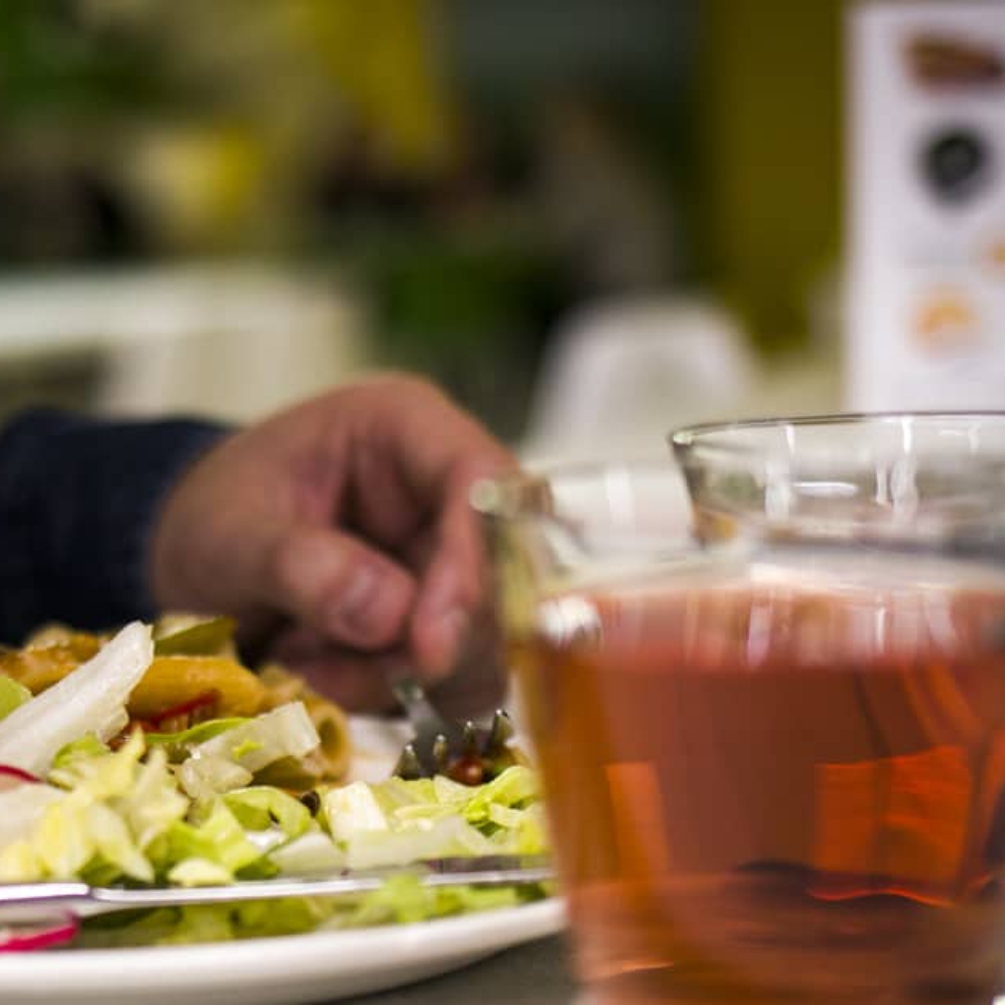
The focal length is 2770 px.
Input: Can you tell how far the silver fork is from the camera, in mm?
Output: about 730 millimeters
Input: What's the depth of the plate rim at (52, 965) in this frame, in mm?
Output: about 526 millimeters
Input: How far apart, point to point, are the spot at (815, 637) and the plate rim at (52, 965), in mm?
Output: about 155 millimeters
Input: Give an estimate of the distance between the silver fork at (442, 735) and the spot at (197, 692). Report lengths in mm.
Output: about 76 millimeters
Input: please estimate depth for the spot at (815, 637)
Report lengths in mm.
Output: about 495 millimeters
Input: Report the depth value at the spot at (135, 842). Report lengths in mm.
Output: about 588 millimeters
Input: Of the spot at (197, 692) and the spot at (743, 607), which one is farther from the camera?
Output: the spot at (197, 692)
Input: What is the distance between the spot at (743, 607) and the spot at (135, 842), measured point to point, in mm?
Output: about 151 millimeters
